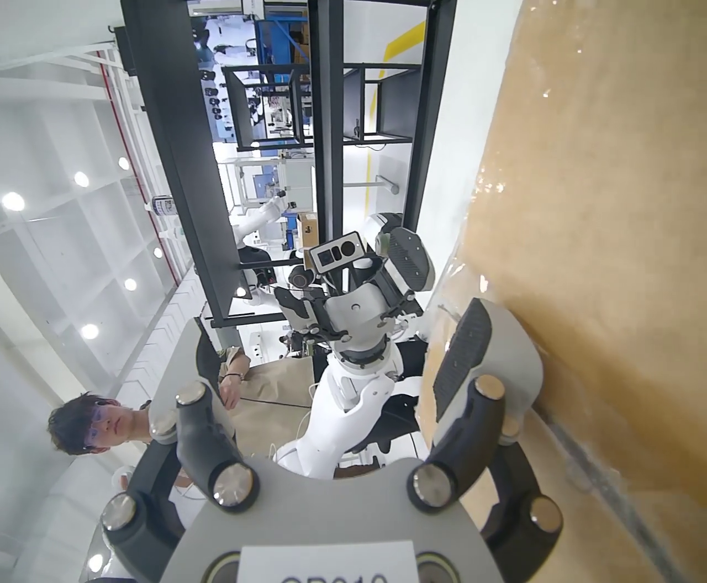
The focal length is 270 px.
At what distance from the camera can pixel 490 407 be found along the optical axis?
2.57 inches

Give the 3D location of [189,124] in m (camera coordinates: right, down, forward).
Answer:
(-0.366, -0.342, 0.581)

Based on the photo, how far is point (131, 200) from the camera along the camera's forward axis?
4.345 metres

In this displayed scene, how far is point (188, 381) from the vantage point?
82 millimetres

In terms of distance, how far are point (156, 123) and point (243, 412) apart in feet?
2.331

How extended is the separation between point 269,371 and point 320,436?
1.557ft

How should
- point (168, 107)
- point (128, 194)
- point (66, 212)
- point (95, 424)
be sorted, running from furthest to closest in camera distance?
1. point (128, 194)
2. point (66, 212)
3. point (95, 424)
4. point (168, 107)

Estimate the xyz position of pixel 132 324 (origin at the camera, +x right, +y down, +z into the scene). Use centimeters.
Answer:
(-360.9, 78.6, 421.9)

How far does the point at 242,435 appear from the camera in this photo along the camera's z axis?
68.9cm

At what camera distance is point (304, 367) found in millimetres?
833

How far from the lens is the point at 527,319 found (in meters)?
0.104

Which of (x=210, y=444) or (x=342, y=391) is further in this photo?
(x=342, y=391)

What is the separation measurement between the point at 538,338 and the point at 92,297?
5001 millimetres

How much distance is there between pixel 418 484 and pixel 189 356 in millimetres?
80

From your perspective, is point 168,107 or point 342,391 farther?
point 168,107

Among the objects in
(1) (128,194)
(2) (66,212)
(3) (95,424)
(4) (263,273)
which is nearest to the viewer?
(3) (95,424)

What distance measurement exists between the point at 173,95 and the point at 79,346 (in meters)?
4.351

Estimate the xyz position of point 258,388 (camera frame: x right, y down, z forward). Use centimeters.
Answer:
(-28.1, 33.4, 78.9)

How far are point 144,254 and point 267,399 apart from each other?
205.15 inches

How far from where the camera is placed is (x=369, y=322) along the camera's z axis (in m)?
0.247

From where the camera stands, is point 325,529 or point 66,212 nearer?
point 325,529

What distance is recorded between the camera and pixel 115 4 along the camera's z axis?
2.010m

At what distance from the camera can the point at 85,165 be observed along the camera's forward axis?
11.469ft
